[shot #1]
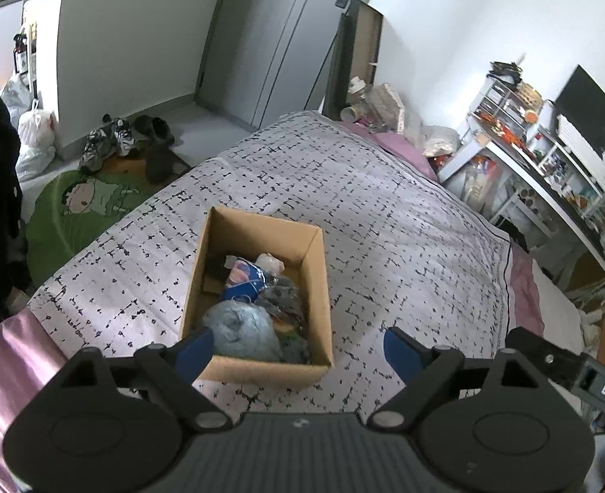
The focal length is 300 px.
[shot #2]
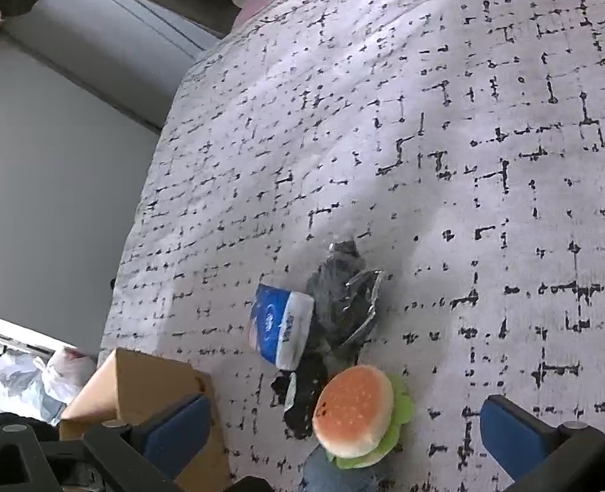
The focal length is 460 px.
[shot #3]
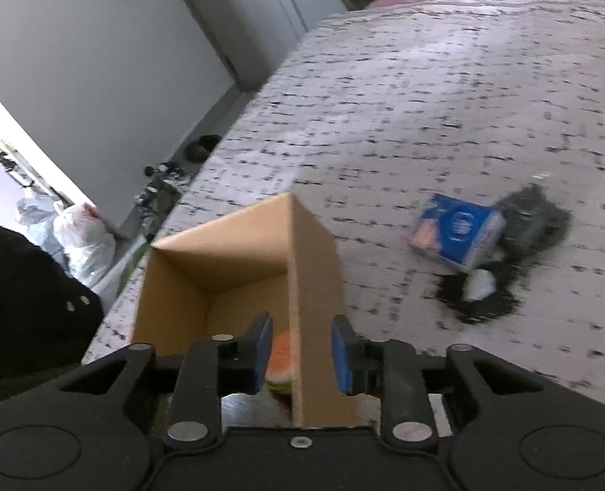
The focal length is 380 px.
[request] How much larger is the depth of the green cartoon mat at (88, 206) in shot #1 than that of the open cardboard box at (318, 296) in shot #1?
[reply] 539 millimeters
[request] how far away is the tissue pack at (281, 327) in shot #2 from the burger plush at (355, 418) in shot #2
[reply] 90 millimeters
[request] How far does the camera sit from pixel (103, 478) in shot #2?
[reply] 69 millimeters
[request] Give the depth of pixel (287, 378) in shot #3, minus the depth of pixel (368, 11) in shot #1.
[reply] -597 millimeters
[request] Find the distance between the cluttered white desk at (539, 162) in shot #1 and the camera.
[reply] 844 millimeters
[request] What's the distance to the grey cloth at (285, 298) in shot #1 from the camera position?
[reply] 350 millimeters
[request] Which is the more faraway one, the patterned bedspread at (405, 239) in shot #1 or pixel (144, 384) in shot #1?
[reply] the patterned bedspread at (405, 239) in shot #1
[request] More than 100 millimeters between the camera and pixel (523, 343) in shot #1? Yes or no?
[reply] yes
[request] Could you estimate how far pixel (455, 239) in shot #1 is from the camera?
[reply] 667 millimeters
